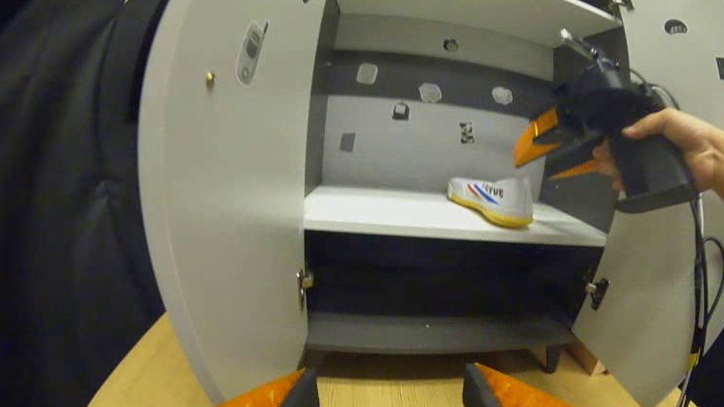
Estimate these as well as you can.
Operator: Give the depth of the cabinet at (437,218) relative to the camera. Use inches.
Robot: That's 15.6 inches.
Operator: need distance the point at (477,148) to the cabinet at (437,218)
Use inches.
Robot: Somewhere around 10.9 inches.
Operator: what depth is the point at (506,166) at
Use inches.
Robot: Its depth is about 23.4 inches.
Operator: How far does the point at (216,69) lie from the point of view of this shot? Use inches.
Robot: Approximately 5.2 inches.
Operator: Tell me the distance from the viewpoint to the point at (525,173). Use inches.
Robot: 23.5 inches, roughly.
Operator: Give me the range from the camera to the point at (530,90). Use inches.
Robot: Around 21.0 inches.
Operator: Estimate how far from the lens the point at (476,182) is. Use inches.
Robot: The point at (476,182) sits about 16.9 inches away.
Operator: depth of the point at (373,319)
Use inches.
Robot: About 17.9 inches.
